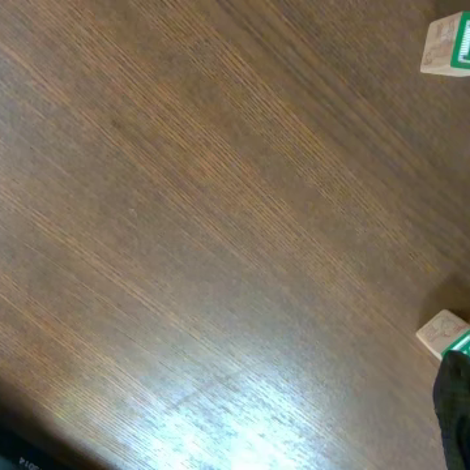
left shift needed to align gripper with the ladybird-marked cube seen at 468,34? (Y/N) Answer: N
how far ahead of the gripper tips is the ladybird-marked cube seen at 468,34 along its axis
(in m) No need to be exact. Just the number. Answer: 0.19
